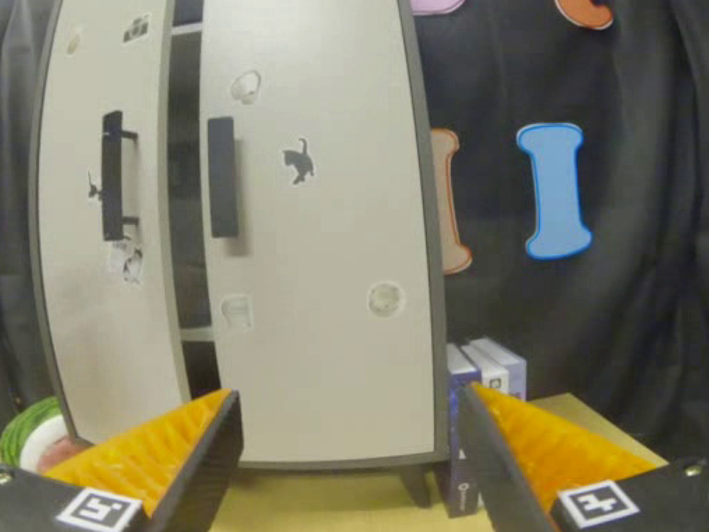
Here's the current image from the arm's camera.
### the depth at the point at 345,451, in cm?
53.4 cm

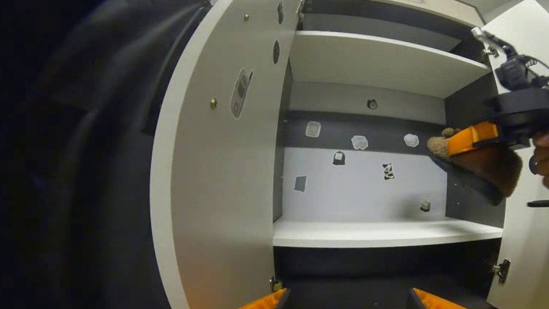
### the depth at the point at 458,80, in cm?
44.7 cm

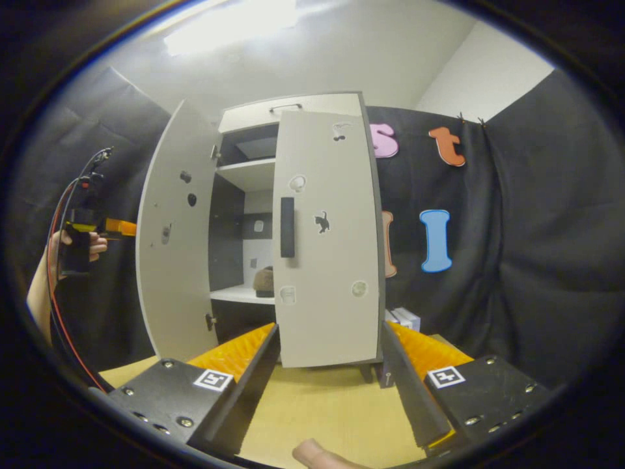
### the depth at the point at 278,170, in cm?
50.1 cm

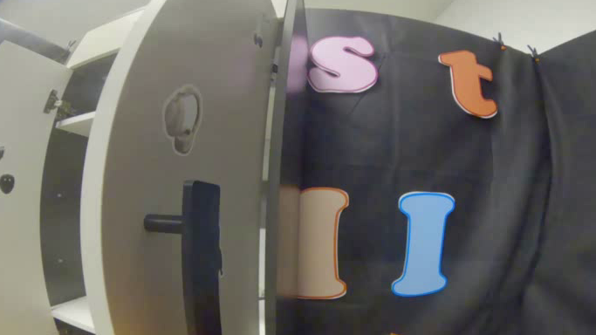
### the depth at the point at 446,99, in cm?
71.7 cm

